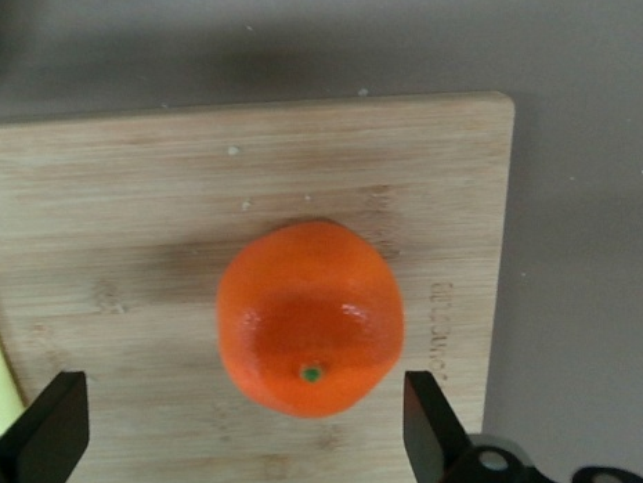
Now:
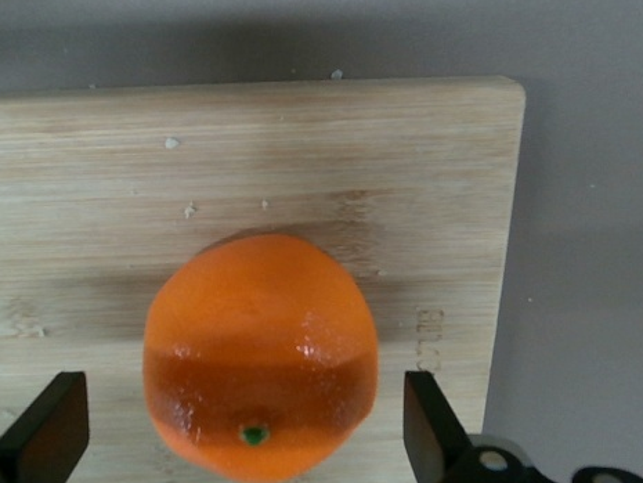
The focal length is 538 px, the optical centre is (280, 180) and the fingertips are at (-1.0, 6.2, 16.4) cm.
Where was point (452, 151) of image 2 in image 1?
[457, 152]
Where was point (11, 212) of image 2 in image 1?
[101, 209]
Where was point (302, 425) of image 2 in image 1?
[348, 367]
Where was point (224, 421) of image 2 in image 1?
[287, 364]
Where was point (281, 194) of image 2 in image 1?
[320, 189]
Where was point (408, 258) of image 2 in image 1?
[423, 239]
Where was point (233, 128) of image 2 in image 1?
[282, 137]
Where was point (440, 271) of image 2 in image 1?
[449, 250]
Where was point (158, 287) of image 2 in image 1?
[221, 268]
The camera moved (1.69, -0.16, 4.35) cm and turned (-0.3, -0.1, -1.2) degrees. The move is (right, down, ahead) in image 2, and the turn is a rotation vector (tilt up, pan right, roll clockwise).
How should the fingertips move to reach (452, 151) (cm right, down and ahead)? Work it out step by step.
In image 1: (457, 152)
Lens distortion: small
Without the rotation = (457, 152) rotated by (0.3, 0.1, 1.2) degrees = (459, 153)
Parallax in x = 459 - 452 = 7 px, too small to triangulate
Estimated depth ≈ 17.7 cm
Right of the camera = (x - centre x) * depth / focal length = (452 - 280) * 17.7 / 538 = 5.7 cm
Down from the camera = (y - centre y) * depth / focal length = (151 - 180) * 17.7 / 538 = -1.0 cm
Offset = (right, down, depth) - fingertips = (5.7, -1.0, 17.7) - (-1.0, 6.2, 16.4) = (6.7, -7.2, 1.3) cm
Would the fingertips close on that exact spot? no
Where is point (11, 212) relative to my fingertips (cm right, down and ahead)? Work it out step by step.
In image 1: (101, 209)
Lens distortion: small
Without the rotation = (101, 209) rotated by (0.3, 0.1, 1.2) degrees = (102, 202)
Parallax in x = 102 - 11 = 91 px
Pixels from centre = 102 - 280 = -178 px
Depth = (focal length * move right - pixels from centre * move ahead) / parallax = (538 * 1.69 - (-178) * 4.35) / 91 = (909.22 - (-774.3)) / 91 = 1683.52 / 91 = 18.5 cm
Right of the camera = (x - centre x) * depth / focal length = (11 - 280) * 18.5 / 538 = -9.2 cm
Down from the camera = (y - centre y) * depth / focal length = (212 - 180) * 18.5 / 538 = 1.1 cm
Offset = (right, down, depth) - fingertips = (-9.2, 1.1, 18.5) - (-1.0, 6.2, 16.4) = (-8.2, -5.1, 2.1) cm
Would the fingertips close on that exact spot? no
